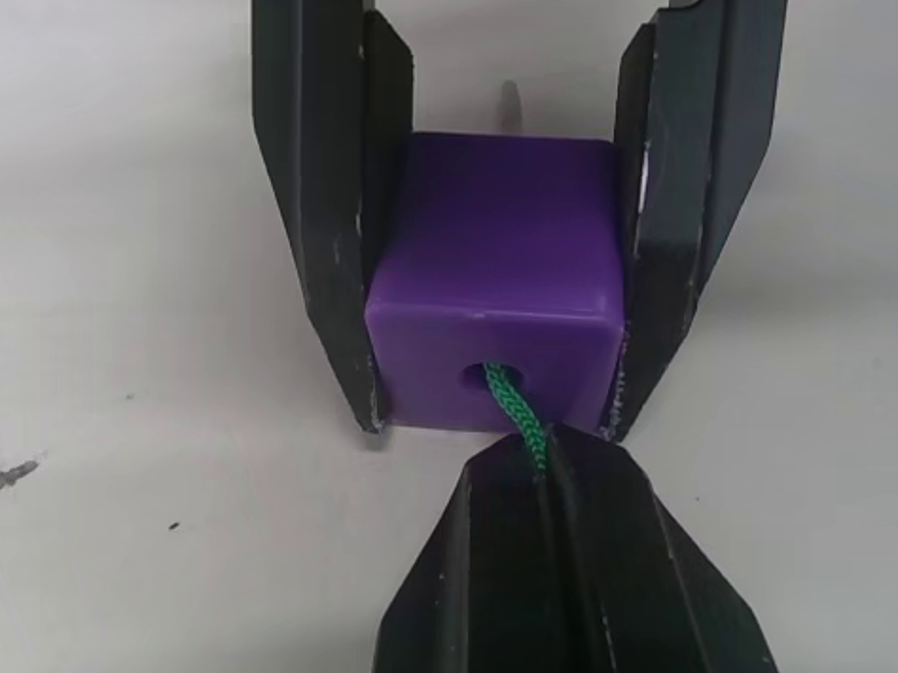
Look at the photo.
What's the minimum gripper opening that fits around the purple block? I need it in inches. Best guess: 1.1 inches.
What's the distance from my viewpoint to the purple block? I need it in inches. 3.5 inches from the camera.
